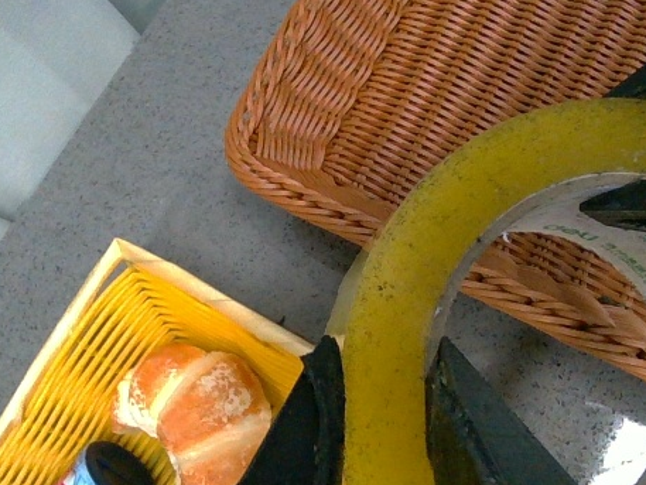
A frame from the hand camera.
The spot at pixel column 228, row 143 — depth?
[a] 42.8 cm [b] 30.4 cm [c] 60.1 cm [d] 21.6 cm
b
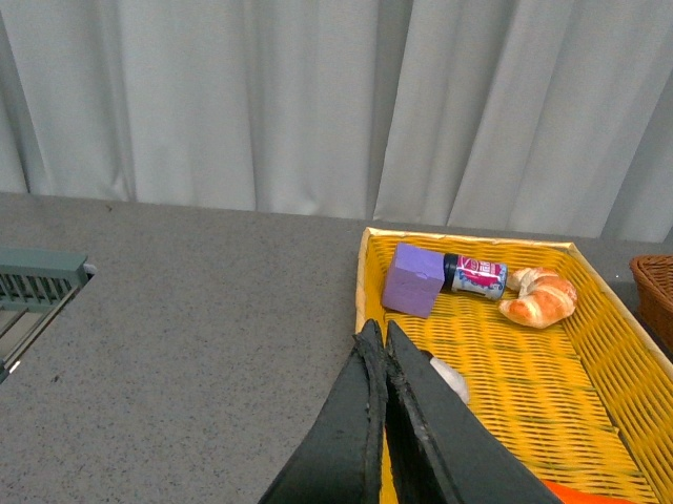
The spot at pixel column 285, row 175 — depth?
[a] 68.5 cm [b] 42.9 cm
a
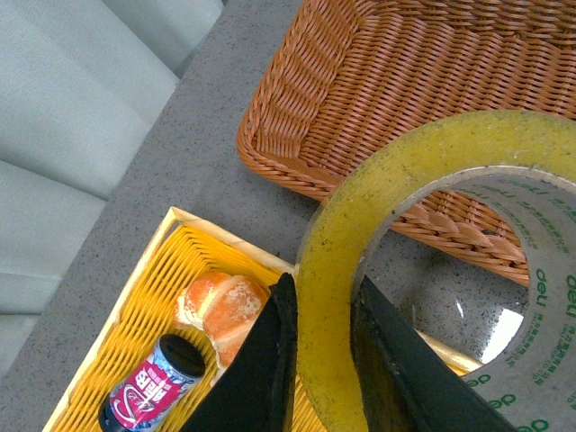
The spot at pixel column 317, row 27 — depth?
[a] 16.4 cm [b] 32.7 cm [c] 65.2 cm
b
